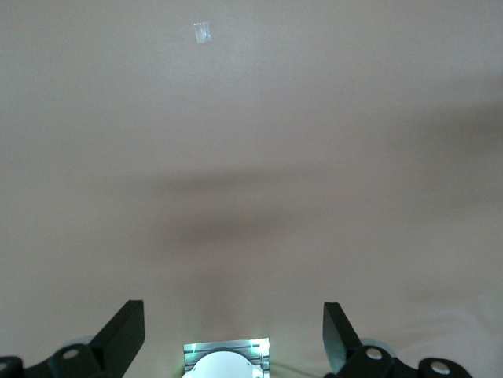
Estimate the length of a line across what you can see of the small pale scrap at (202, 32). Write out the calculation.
Actual span ≈ 3.2 cm
Edge pixels: (201, 22), (204, 42)
Apparent span = √((204 - 201)² + (42 - 22)²) = 20 px
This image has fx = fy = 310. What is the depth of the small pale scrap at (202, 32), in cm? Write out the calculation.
Distance from the camera = focal length × actual span / apparent span = 310 × 3.2 / 20 = 49.6 cm
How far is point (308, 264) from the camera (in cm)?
65.8
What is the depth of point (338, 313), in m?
0.13
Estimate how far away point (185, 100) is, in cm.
54.1
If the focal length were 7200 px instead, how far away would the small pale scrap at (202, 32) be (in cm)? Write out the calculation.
Distance from the camera = focal length × actual span / apparent span = 7200 × 3.2 / 20 = 1152.0 cm
